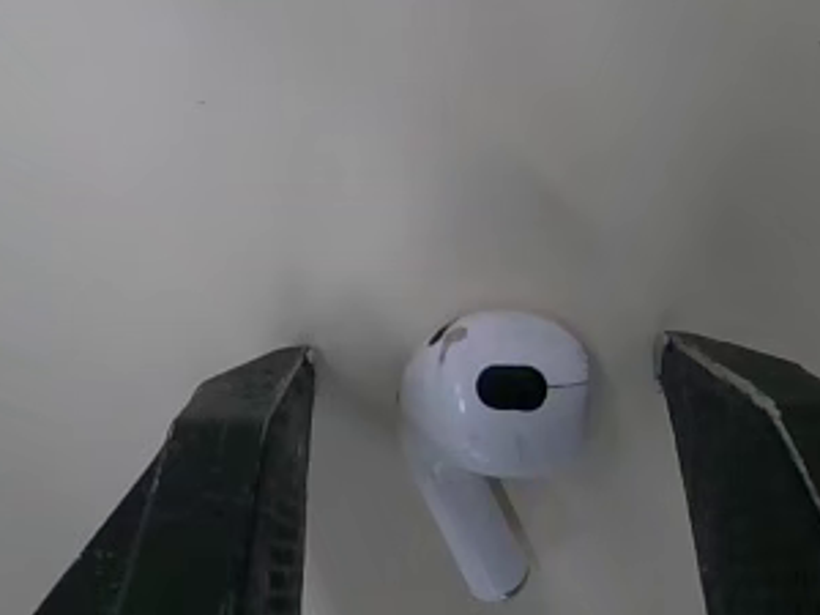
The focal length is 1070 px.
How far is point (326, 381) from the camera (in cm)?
10.3
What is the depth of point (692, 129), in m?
0.095
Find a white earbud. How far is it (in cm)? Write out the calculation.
Pixel: (496, 394)
Edges: (408, 456), (575, 456)
Span in pixels = 575 - 408 = 167 px
True span ≈ 1.6 cm
Distance = focal length · true span / span in pixels = 1070 · 1.6 / 167 = 10.3 cm
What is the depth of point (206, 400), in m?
0.080
